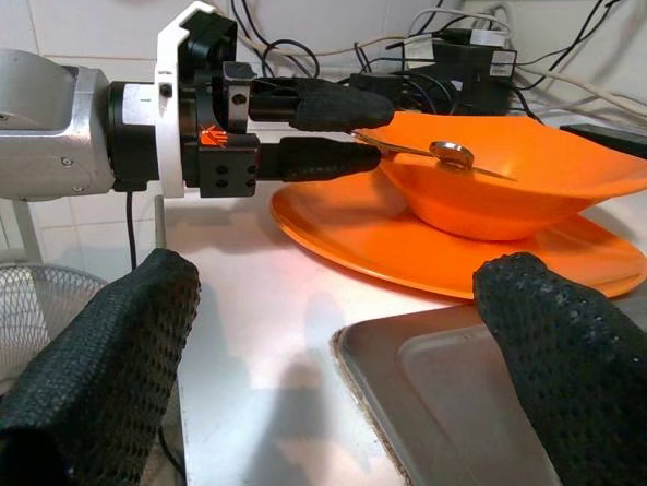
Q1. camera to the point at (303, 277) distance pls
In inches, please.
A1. 9.7 in.

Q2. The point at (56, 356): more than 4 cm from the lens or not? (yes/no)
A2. Yes.

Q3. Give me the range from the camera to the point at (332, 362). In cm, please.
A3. 18.9 cm.

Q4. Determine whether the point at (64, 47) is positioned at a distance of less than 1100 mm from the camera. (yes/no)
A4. Yes.

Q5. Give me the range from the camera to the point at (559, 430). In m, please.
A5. 0.073 m.

